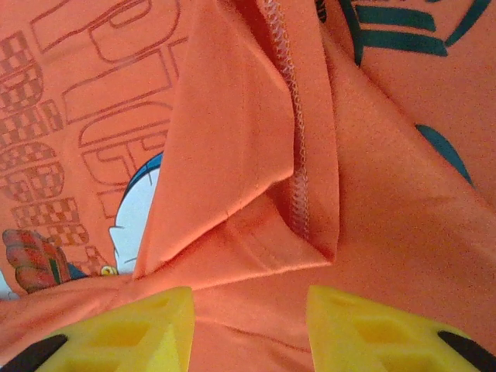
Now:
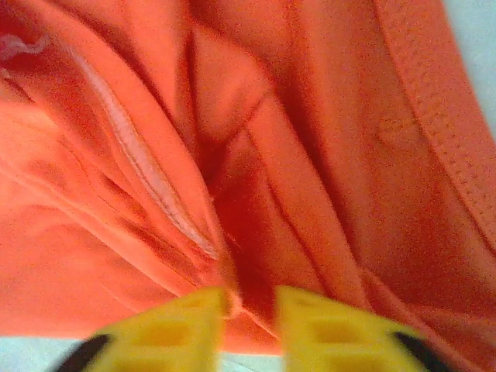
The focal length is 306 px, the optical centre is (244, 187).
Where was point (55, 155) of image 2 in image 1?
out of view
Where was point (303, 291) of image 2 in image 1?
on the gripper
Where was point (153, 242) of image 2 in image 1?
out of view
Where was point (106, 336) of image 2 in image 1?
on the gripper
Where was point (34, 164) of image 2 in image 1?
out of view
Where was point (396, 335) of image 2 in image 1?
on the gripper
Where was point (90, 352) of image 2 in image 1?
on the gripper
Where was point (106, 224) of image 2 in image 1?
out of view
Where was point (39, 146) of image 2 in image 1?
out of view
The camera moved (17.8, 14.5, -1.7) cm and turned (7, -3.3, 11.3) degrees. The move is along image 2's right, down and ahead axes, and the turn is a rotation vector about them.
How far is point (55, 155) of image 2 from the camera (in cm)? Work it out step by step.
Same point in image 1: out of view, so can't triangulate
Estimated depth ≈ 12.6 cm
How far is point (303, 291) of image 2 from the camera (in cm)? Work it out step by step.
Same point in image 1: it moves with the camera, so can't triangulate
Estimated depth ≈ 8.5 cm
